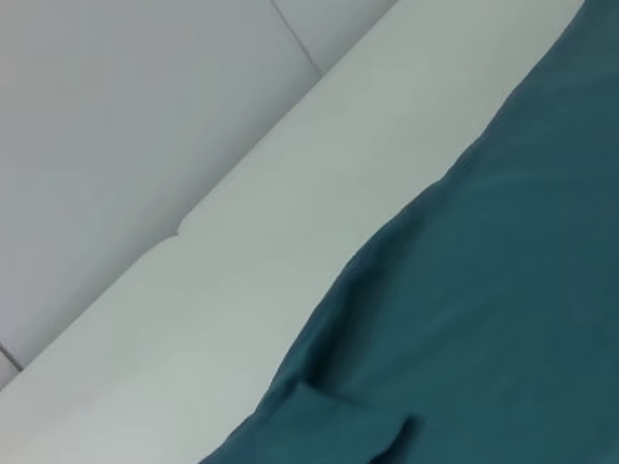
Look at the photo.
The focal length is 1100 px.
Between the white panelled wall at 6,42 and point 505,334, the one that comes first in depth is point 505,334.
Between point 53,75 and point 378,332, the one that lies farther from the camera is point 53,75.
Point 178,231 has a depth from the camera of ninety-two centimetres.
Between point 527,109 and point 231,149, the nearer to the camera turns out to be point 527,109.
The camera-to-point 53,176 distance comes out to ninety centimetres.
